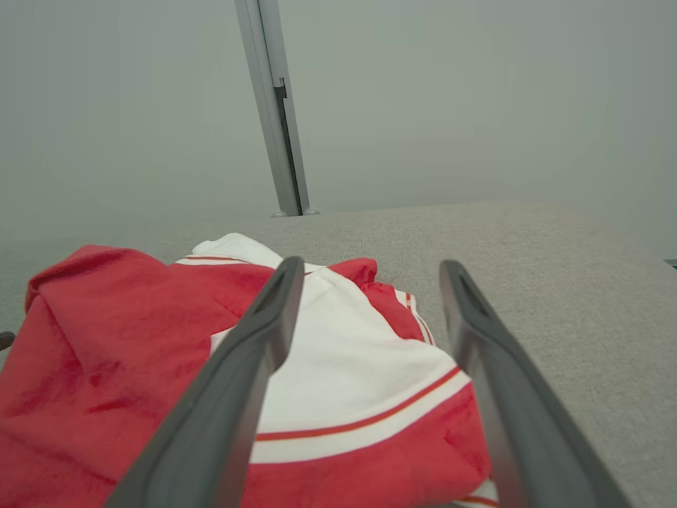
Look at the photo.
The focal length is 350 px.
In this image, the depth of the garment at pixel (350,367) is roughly 19.9 cm.
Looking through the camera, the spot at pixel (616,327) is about 22.4 cm away.
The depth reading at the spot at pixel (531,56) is 55.8 cm.
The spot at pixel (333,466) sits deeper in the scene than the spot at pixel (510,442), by 10.4 cm.
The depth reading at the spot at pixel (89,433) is 18.3 cm.
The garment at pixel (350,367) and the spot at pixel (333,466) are 5.1 cm apart.
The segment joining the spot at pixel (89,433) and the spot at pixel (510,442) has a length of 20.7 cm.
